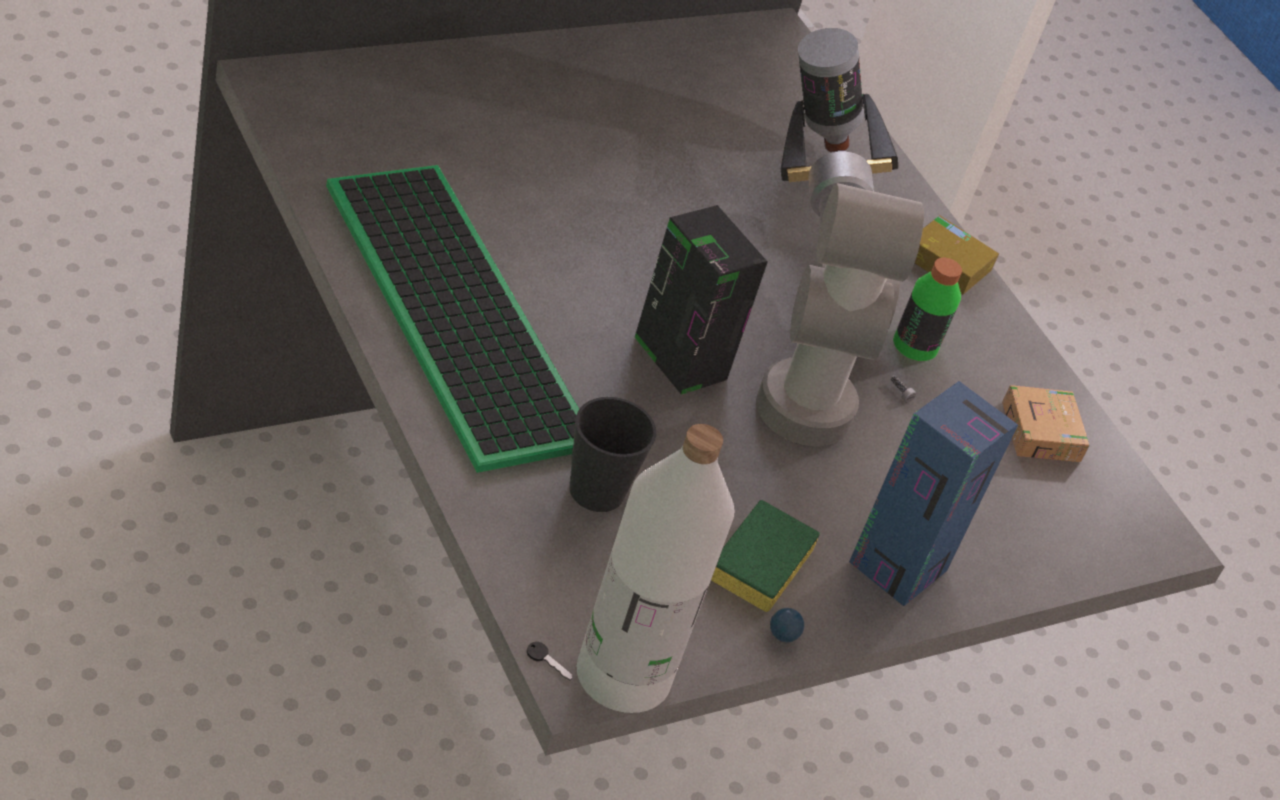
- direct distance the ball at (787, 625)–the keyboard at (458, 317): 0.49 meters
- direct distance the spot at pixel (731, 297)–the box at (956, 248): 0.41 meters
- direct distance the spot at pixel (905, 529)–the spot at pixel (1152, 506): 0.37 meters
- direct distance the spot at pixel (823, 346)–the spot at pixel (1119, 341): 1.47 meters
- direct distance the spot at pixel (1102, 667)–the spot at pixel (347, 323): 1.29 meters
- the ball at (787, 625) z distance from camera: 1.96 meters
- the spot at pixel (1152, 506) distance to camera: 2.22 meters
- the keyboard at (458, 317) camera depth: 2.17 meters
